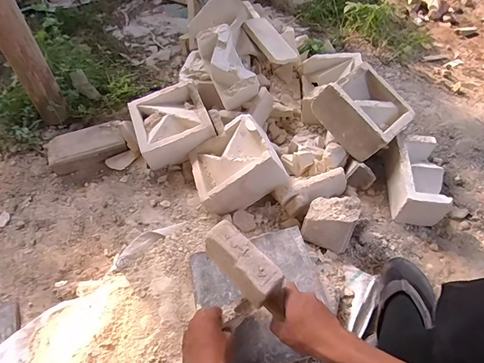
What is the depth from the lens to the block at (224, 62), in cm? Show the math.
Edge pixels: (210, 27), (245, 102)
Real span across the view ~ 23.1 cm
Span in pixels = sqrt((245 - 210)**2 + (102 - 27)**2) = 83 px
Focal length ~ 340 px
Distance from the camera = focal length * real span / span in pixels = 340 * 23.1 / 83 = 94.6 cm
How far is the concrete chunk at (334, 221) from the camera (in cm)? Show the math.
Edge pixels: (355, 196), (331, 251)
Real span across the view ~ 13.4 cm
Span in pixels = sqrt((355 - 331)**2 + (251 - 196)**2) = 60 px
Distance from the camera = focal length * real span / span in pixels = 340 * 13.4 / 60 = 75.9 cm
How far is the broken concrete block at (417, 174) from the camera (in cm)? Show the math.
Edge pixels: (412, 135), (423, 226)
Real span across the view ~ 22.4 cm
Span in pixels = sqrt((423 - 412)**2 + (226 - 135)**2) = 92 px
Distance from the camera = focal length * real span / span in pixels = 340 * 22.4 / 92 = 82.8 cm
